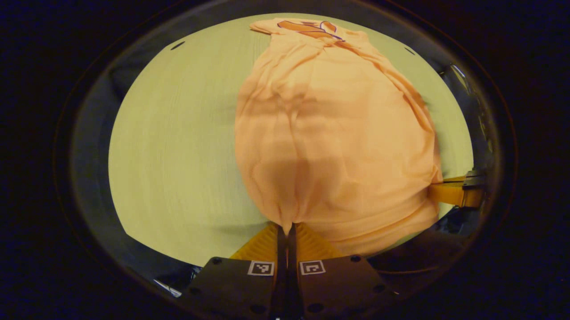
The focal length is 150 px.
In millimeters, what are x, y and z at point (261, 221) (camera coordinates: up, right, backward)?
(-71, -28, -143)

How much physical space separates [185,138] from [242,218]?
13.2cm

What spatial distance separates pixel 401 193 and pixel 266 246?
18.6 centimetres

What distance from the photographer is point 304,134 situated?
139mm

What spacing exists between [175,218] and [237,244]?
0.093m

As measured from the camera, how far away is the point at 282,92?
13.7 centimetres

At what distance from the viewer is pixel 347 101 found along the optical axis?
0.143 m

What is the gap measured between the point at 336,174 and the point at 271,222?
9.0cm

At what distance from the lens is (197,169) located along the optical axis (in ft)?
0.465

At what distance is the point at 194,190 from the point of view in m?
0.139

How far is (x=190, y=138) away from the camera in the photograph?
0.472 feet

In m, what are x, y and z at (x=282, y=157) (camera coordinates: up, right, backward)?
(0.008, -0.004, -0.133)

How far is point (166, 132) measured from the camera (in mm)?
143

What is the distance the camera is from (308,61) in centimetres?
14.4

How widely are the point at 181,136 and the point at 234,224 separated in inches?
5.58

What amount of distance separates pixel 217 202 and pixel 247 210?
3.5 cm

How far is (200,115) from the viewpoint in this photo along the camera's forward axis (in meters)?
0.147

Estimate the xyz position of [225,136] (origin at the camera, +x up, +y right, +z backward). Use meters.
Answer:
(0.036, -0.068, -0.147)
